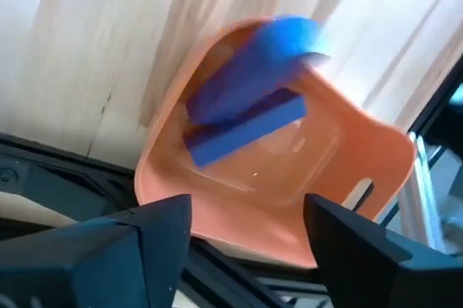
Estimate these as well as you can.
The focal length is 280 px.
The approach-axis offset between the TCP and the blue block at (221, 138) is 6.1 cm.
The approach-axis offset between the TCP and the orange tray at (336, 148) is 10.1 cm.
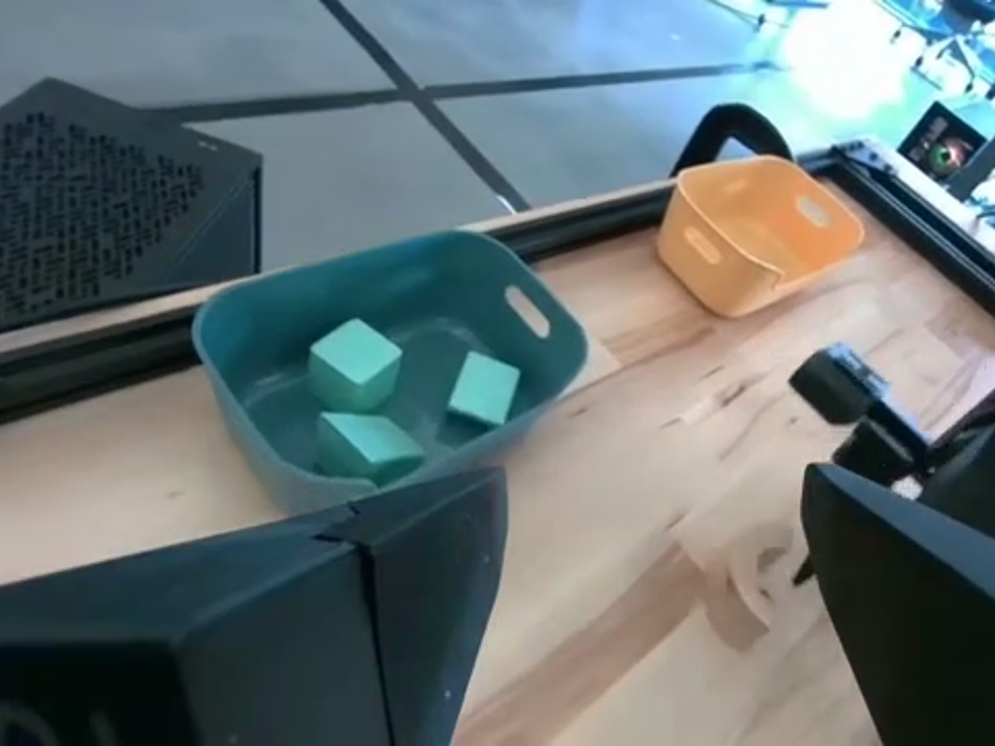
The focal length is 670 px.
The approach-axis offset between the TCP and the teal tray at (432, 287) is 25.3 cm.
